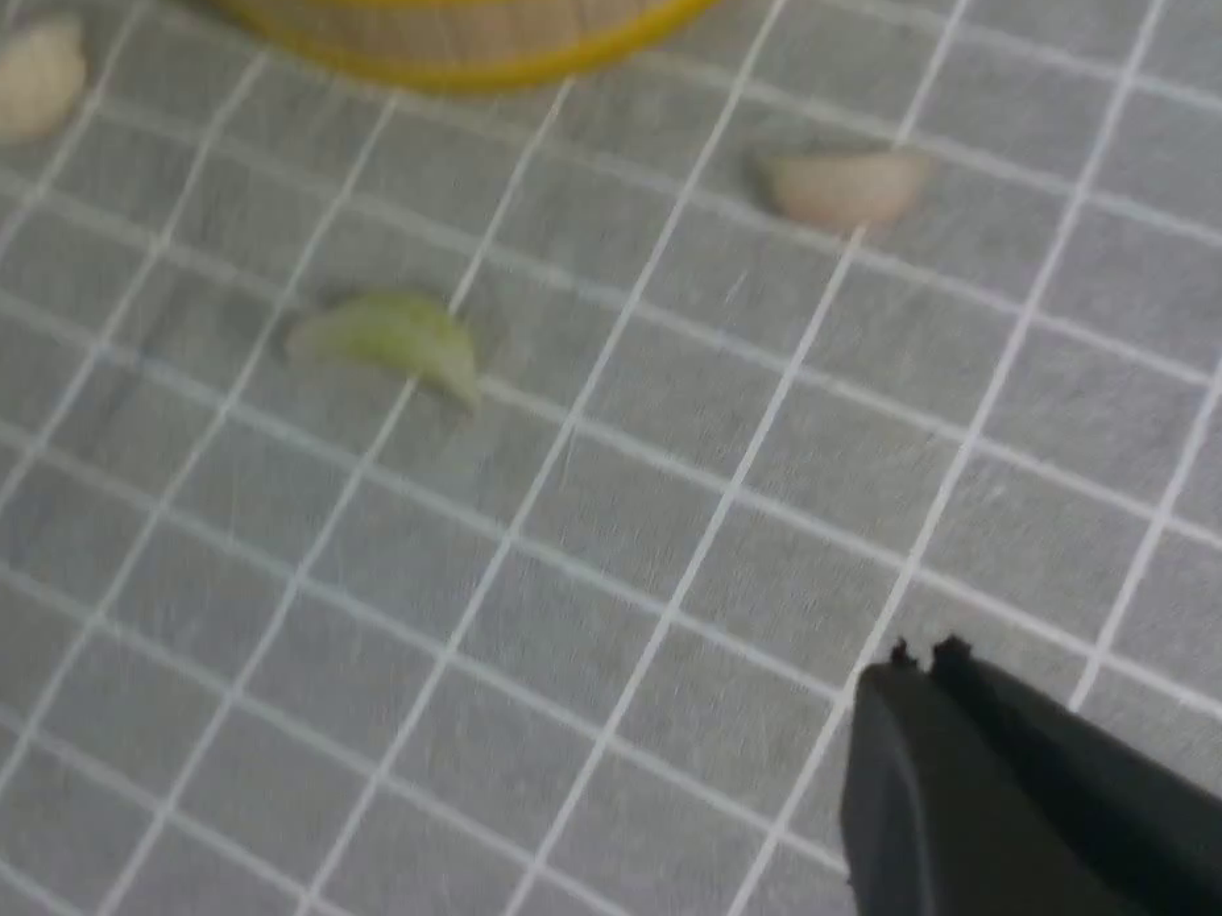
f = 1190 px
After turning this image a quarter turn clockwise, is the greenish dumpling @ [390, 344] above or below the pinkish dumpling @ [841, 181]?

above

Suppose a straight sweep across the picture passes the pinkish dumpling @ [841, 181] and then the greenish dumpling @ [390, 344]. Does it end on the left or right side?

left

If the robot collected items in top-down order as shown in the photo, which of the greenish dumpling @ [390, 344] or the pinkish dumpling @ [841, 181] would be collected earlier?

the pinkish dumpling

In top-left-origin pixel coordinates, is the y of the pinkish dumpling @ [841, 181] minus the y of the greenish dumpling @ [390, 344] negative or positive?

negative

